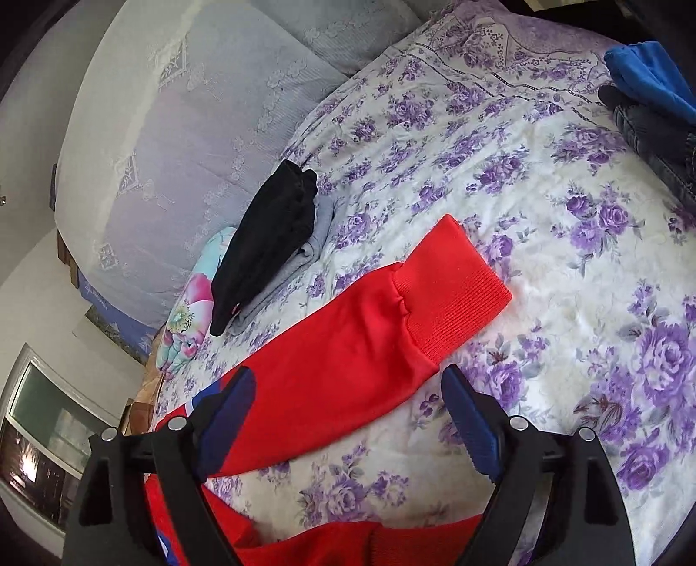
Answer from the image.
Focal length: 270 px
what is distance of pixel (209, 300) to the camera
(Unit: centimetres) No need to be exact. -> 64 cm
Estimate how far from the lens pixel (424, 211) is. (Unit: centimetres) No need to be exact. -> 22 cm
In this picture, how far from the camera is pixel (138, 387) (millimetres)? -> 1425 mm
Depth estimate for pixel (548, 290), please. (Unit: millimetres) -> 98 mm
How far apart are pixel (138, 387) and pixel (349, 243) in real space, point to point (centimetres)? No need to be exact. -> 204 cm
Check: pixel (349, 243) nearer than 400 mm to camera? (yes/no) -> yes
